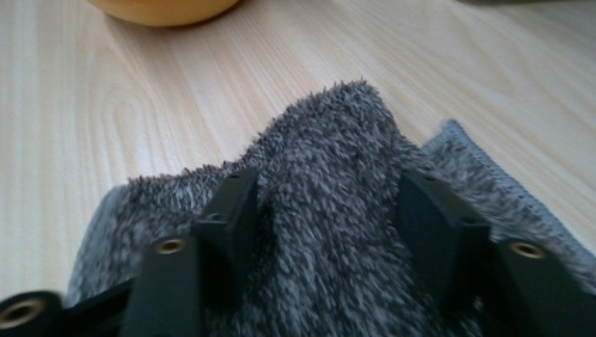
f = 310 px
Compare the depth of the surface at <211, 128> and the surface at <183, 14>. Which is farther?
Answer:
surface at <183, 14>
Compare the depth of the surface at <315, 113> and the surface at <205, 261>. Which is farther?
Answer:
surface at <315, 113>
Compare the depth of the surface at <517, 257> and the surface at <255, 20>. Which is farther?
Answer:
surface at <255, 20>
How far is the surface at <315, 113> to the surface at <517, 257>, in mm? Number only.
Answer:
64
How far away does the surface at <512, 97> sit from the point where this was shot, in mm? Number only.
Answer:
140
